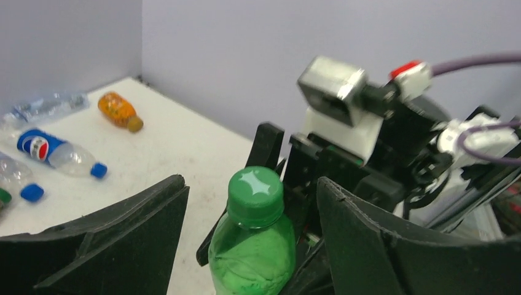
Q: Give the straight-line distance between the green cap seen at (255, 190) and the tool tip.
A: Roughly 0.011 metres.
